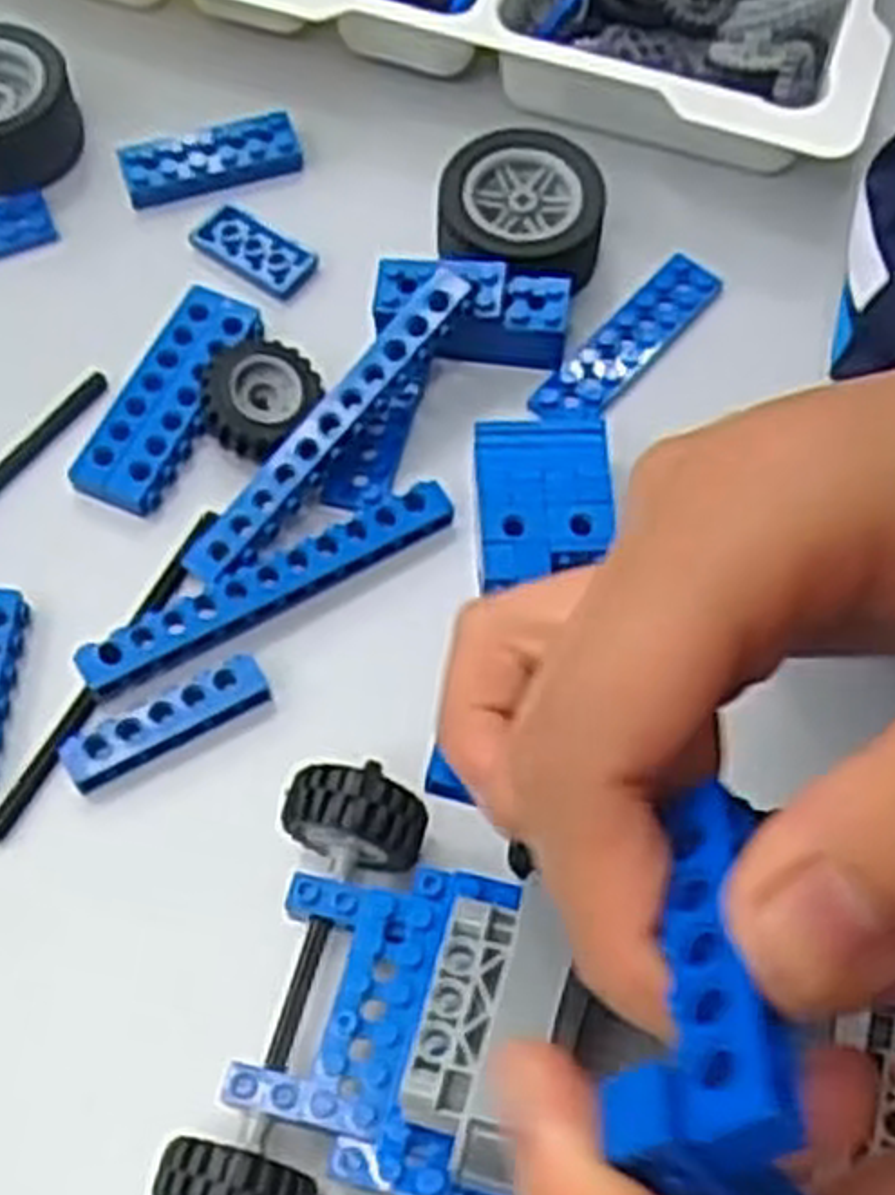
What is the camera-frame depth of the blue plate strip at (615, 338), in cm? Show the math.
Edges: (698, 262), (543, 417)
True size parallel to the image plane ≈ 5.7 cm
Apparent size = √((698 - 543)² + (417 - 262)²) = 219 px
Focal length ≈ 1420 px
Depth = focal length × true size / apparent size = 1420 × 5.7 / 219 = 37.0 cm
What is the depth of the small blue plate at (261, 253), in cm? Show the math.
Edges: (200, 219), (306, 286)
True size parallel to the image plane ≈ 3.4 cm
Apparent size = √((306 - 200)² + (286 - 219)²) = 125 px
Depth = focal length × true size / apparent size = 1420 × 3.4 / 125 = 38.6 cm
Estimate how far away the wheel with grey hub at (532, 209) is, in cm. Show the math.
Edges: (436, 209), (606, 209)
True size parallel to the image plane ≈ 4.4 cm
Apparent size = 606 - 436 = 170 px
Depth = focal length × true size / apparent size = 1420 × 4.4 / 170 = 36.8 cm
